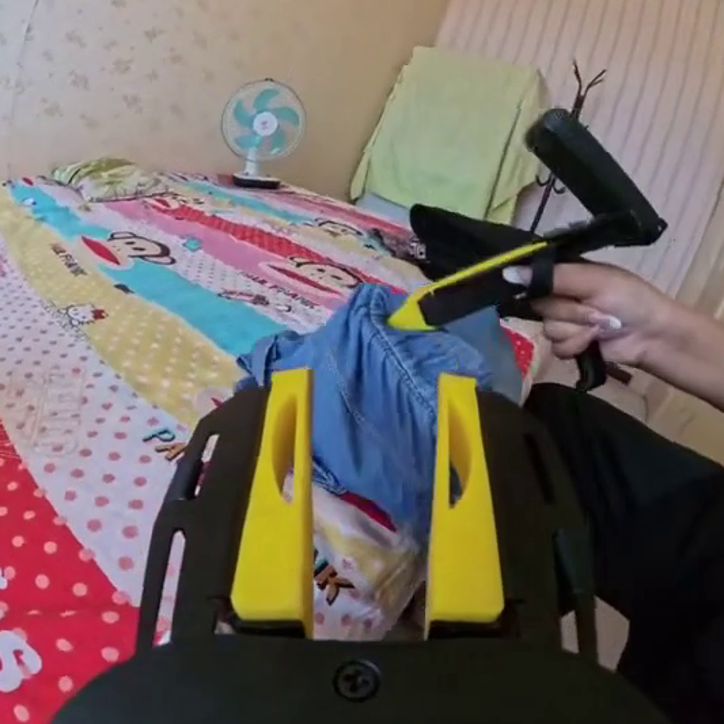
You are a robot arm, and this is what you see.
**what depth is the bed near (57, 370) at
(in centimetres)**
I'd estimate 29.4 cm.

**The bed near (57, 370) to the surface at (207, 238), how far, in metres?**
My estimate is 0.537 m.

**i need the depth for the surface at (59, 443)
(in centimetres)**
It's roughly 22.7 cm from the lens.

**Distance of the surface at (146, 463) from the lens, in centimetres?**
Approximately 23.6 cm.

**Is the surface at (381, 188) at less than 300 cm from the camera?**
Yes

